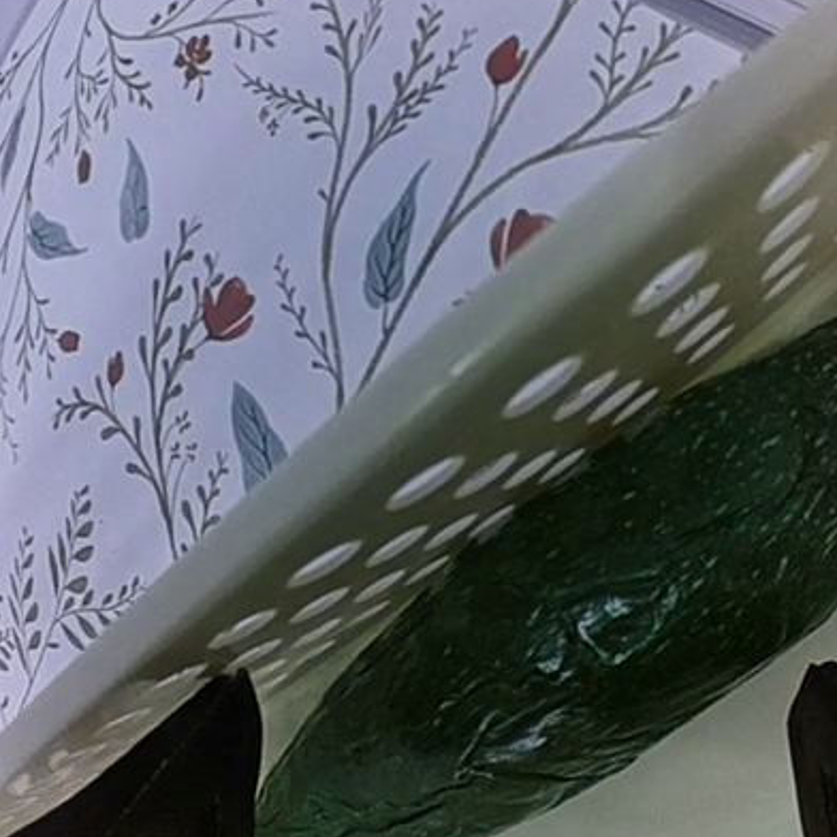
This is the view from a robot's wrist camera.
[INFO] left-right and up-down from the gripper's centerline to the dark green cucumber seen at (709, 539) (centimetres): 2.5 right and 2.3 up
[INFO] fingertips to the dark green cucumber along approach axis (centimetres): 1.1
